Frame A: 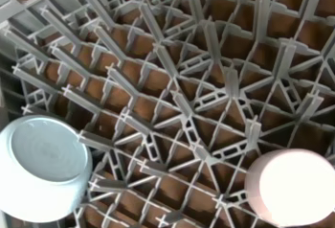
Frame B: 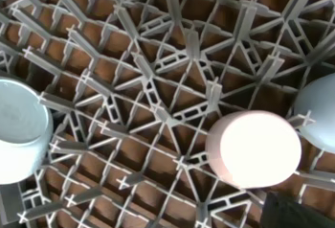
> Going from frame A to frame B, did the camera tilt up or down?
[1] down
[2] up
1
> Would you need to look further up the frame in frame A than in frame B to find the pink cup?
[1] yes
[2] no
2
